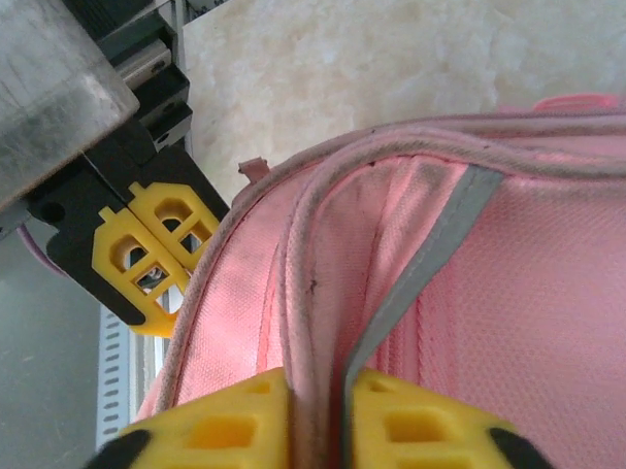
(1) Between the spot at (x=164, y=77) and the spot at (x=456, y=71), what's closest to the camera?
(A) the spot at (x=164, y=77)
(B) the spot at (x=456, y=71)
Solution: (A)
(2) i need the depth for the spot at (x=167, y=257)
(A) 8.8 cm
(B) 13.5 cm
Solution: (B)
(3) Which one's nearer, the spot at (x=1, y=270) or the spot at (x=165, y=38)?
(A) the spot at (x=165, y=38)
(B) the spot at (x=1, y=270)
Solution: (A)
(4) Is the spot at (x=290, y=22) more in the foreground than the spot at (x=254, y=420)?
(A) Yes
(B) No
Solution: (B)
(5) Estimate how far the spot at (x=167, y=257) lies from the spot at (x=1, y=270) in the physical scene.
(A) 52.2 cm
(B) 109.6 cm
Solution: (A)
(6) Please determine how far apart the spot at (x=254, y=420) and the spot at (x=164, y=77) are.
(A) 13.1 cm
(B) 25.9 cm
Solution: (A)
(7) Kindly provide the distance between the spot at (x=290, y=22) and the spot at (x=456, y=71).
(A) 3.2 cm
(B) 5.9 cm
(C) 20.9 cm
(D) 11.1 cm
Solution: (C)
